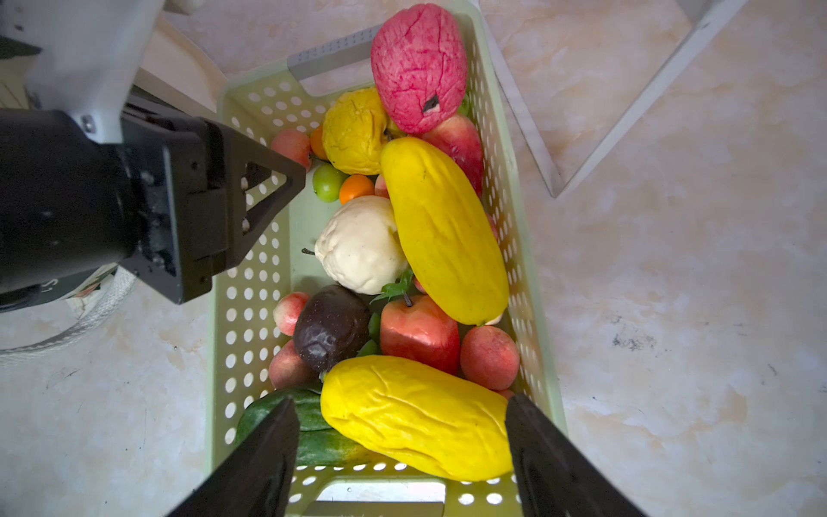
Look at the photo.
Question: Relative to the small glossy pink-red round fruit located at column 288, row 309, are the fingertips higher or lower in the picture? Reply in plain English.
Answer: The fingertips are lower in the picture.

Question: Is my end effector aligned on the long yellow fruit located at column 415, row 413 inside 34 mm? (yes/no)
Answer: no

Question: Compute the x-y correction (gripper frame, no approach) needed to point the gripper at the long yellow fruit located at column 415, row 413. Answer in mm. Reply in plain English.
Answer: You'd move 9 mm to the right and 63 mm down.

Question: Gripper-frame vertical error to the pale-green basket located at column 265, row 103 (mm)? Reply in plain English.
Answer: The up/down move of the end effector in its own frame that lines it up with the pale-green basket located at column 265, row 103 is 77 mm up.

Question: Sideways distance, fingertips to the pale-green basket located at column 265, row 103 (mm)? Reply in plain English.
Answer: Looks like 115 mm to the left.

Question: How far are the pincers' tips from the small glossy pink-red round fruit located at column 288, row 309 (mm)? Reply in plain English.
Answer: 172 mm away.

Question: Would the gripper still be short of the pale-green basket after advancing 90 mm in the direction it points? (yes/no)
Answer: yes

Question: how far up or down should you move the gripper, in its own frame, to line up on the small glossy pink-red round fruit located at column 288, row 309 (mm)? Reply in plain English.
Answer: The gripper should go 65 mm down.

